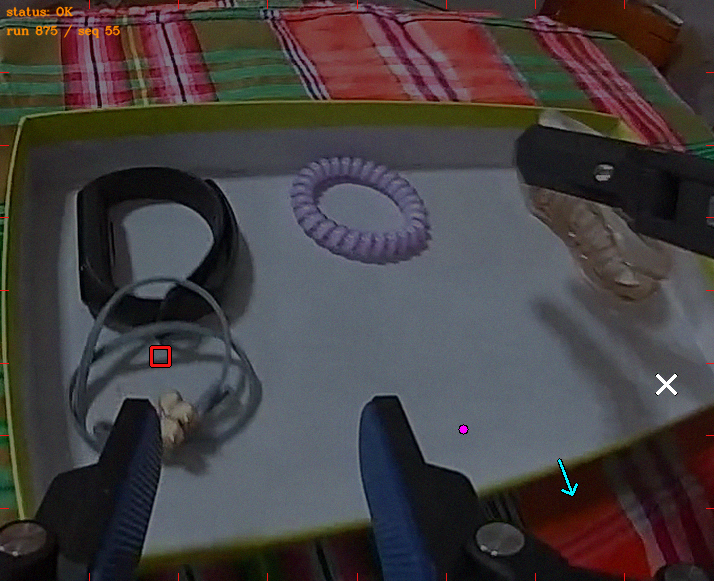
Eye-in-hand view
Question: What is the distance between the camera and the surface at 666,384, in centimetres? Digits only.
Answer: 24.9

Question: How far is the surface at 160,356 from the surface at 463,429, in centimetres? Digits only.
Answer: 10.0

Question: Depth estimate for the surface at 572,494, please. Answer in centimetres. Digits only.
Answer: 20.8

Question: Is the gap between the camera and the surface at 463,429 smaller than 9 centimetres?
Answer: no

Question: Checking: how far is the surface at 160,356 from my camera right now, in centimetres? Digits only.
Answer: 19.1

